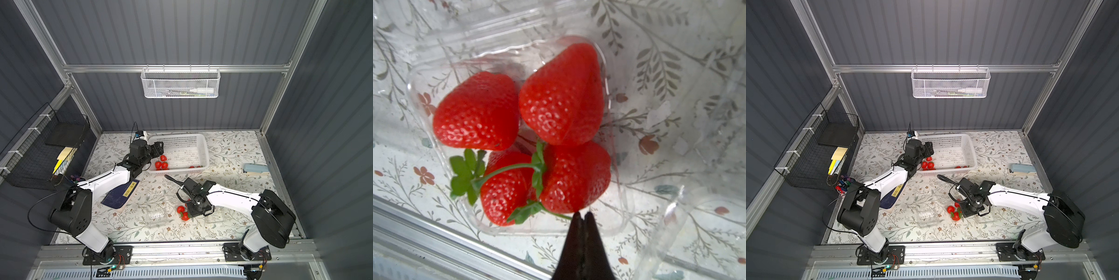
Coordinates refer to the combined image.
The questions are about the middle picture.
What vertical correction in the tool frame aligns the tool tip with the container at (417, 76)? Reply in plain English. Around 6.1 cm up, I think.
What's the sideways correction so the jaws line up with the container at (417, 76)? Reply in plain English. About 11.3 cm to the left, I think.
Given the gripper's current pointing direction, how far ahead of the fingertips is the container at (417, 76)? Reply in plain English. I'd say 5.4 cm.
